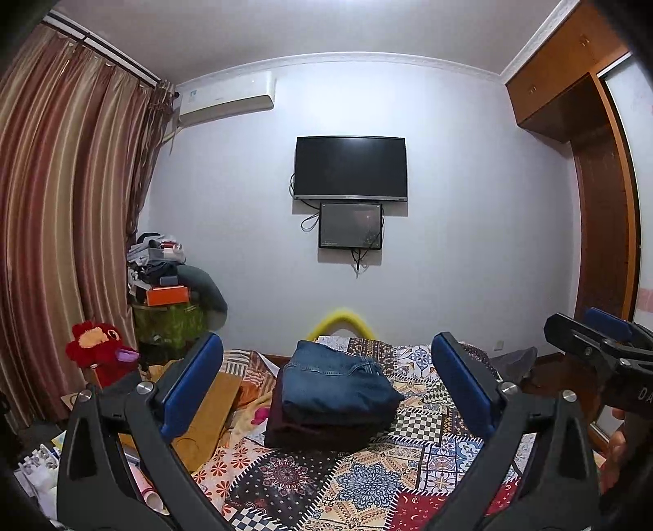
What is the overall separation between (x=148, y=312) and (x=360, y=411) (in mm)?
1481

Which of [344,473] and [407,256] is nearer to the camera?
[344,473]

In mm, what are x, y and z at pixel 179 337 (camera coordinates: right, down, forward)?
(-919, 459, 1324)

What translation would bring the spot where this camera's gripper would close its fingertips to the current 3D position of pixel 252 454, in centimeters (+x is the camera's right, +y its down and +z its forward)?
(-15.4, 36.1, 26.3)

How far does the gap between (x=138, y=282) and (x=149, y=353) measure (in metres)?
0.51

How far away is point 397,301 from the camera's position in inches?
63.31

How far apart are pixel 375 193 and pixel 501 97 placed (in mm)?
1513

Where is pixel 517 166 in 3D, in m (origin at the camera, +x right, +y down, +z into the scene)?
(1.478, -0.755, 1.415)

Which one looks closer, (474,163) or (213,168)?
(474,163)

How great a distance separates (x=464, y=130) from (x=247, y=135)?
1596mm

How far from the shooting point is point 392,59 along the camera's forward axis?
1435 mm

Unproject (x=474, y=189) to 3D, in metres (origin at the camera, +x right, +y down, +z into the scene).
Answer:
(1.034, -0.516, 1.481)

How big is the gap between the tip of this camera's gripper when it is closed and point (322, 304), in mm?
1548

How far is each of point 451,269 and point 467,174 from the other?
26.79 inches

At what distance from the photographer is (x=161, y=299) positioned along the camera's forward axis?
4.063 feet

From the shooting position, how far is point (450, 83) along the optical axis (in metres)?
1.41

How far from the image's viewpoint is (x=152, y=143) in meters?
1.51

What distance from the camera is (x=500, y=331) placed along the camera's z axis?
5.062 ft

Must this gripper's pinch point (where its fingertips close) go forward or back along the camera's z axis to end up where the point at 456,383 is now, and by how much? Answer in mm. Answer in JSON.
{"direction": "back", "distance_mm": 40}

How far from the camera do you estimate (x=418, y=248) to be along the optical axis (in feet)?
5.13

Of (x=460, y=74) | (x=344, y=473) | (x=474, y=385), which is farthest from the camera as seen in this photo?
(x=460, y=74)

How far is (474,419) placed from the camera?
0.234 ft

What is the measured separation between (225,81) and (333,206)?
1344mm

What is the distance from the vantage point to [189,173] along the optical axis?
167.8cm

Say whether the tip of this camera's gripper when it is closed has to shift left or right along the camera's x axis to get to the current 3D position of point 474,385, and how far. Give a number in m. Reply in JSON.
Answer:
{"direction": "right", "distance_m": 0.058}

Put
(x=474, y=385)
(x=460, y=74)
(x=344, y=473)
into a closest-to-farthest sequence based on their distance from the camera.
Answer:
1. (x=474, y=385)
2. (x=344, y=473)
3. (x=460, y=74)

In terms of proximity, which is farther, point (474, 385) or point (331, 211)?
point (331, 211)
